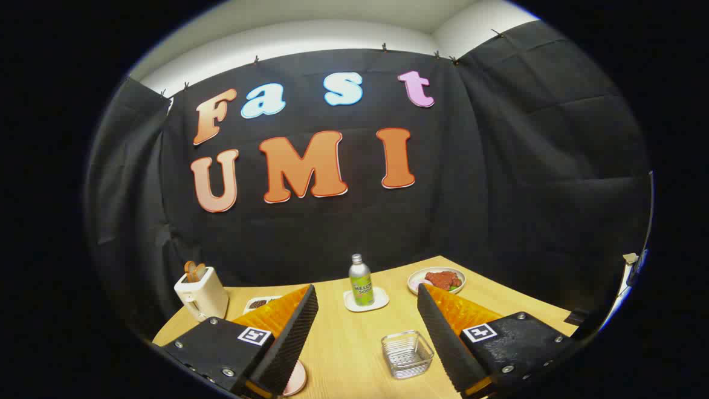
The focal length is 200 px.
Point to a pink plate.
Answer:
(296,379)

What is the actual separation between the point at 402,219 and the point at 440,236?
0.758ft

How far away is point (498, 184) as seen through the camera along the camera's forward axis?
78.4 cm

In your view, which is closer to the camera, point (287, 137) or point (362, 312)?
point (362, 312)

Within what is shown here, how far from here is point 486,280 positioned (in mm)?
489

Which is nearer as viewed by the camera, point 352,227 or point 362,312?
point 362,312

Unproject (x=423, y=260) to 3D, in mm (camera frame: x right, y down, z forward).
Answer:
(301, 309, 796)

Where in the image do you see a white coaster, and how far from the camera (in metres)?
[380, 300], 0.526 metres

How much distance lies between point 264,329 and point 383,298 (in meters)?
0.55

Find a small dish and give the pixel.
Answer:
(258, 303)

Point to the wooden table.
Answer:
(350,343)

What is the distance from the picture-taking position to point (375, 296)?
554mm

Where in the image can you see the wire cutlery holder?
(406, 355)

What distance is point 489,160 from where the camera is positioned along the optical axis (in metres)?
0.82

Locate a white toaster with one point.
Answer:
(201, 292)

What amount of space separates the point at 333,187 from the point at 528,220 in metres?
0.90

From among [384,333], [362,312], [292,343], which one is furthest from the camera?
[362,312]

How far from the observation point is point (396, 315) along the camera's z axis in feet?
1.44

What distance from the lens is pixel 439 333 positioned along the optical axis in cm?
7.5

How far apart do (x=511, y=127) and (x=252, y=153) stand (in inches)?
46.74

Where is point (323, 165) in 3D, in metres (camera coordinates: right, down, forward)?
(-0.128, -0.162, 0.800)

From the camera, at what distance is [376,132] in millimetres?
824

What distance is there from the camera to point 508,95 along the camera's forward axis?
60.9 centimetres
